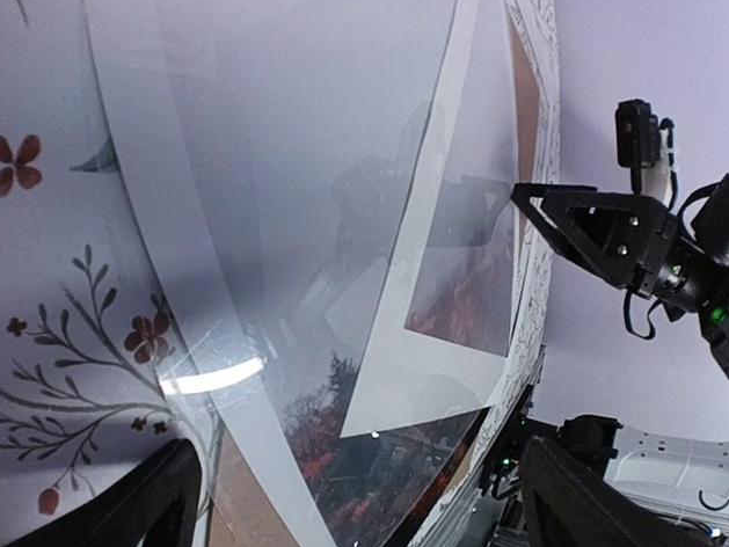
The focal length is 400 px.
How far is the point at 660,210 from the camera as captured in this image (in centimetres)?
21.1

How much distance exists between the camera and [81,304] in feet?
0.224

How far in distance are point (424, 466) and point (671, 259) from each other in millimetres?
244

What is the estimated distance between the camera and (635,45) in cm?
43.7

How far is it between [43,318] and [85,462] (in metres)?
0.037

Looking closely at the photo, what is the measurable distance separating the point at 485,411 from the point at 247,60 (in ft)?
1.154

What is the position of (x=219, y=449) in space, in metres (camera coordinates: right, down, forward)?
(-0.043, 0.052, 0.104)

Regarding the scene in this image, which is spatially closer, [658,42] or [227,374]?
[227,374]

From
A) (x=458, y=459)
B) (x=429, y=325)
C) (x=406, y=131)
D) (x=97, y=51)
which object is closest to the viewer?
(x=97, y=51)

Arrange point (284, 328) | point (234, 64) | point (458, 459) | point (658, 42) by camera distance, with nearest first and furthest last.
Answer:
point (234, 64) → point (284, 328) → point (458, 459) → point (658, 42)

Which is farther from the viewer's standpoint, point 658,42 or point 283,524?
point 658,42

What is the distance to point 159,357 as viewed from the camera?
0.086 meters

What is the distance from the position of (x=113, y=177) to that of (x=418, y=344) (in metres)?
0.162

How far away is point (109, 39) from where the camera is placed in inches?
2.39

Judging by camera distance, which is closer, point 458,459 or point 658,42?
point 458,459

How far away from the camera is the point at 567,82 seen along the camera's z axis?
0.511 meters

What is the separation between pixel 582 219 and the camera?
0.260 meters

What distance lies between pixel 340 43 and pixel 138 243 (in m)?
0.092

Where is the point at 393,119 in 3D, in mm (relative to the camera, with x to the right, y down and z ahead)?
(12, -61, 150)

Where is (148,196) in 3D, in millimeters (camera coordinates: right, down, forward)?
(-48, -17, 78)

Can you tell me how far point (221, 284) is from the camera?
0.322 feet

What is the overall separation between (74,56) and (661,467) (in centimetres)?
57.2

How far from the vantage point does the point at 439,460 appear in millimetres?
267
